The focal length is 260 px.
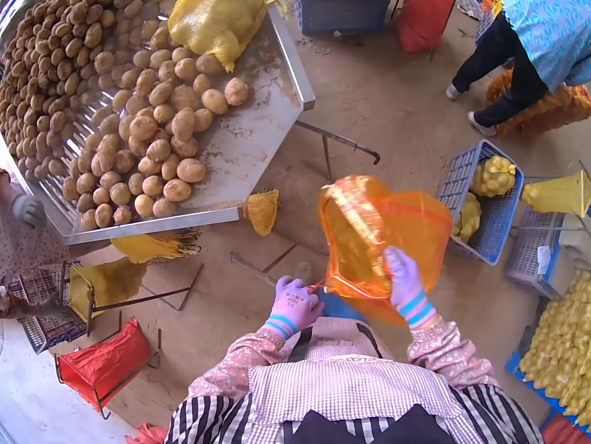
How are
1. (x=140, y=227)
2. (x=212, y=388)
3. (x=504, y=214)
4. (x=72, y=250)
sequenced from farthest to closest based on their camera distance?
(x=504, y=214) → (x=72, y=250) → (x=140, y=227) → (x=212, y=388)

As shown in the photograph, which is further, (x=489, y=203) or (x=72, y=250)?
(x=489, y=203)

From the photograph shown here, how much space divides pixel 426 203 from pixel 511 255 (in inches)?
46.35

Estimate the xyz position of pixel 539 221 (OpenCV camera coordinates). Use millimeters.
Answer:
(1469, 7, 1029)

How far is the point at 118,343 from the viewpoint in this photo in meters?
1.039

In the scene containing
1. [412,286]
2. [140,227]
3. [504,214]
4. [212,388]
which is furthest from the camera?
[504,214]

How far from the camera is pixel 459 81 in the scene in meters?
1.031

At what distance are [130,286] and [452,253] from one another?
1.598 meters

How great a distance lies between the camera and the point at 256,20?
0.464 meters

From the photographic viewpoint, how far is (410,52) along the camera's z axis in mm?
1137

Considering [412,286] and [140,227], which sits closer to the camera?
[412,286]

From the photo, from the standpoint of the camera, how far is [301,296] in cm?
52.6

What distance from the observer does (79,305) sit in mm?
765

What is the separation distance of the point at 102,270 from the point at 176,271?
548 mm

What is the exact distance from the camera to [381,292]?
0.437 m

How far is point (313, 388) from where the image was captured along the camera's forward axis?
0.246m

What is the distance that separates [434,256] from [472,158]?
2.214 ft

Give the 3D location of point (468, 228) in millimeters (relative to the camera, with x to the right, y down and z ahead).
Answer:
(804, 33, 1008)

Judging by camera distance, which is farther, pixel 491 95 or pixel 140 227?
pixel 491 95

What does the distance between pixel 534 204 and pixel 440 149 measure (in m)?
0.628

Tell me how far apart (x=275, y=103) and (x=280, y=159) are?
0.737 meters

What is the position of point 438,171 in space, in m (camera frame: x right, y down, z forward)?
(0.774, -0.272, 1.227)

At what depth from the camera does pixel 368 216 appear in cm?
47.1
